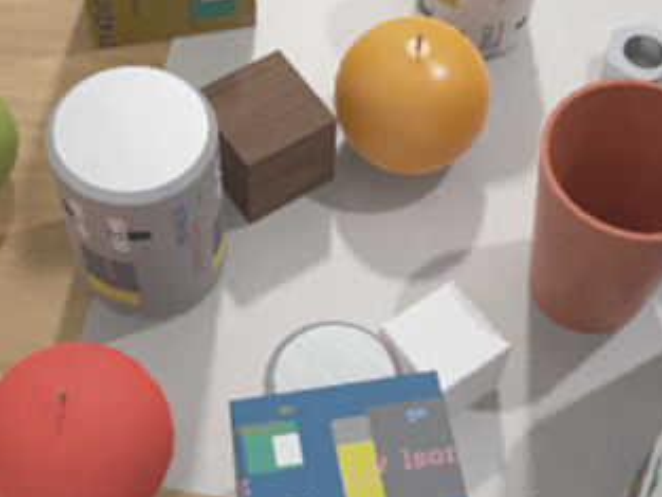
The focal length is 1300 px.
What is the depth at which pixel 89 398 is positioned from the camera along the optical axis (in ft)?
1.763

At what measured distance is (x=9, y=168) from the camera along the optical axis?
0.657 metres

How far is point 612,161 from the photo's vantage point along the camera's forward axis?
2.070 ft

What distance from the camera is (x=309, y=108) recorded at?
0.649m

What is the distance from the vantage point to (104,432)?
1.749ft

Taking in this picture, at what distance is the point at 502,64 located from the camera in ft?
2.413

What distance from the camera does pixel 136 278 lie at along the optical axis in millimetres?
605

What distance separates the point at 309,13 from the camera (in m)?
0.750
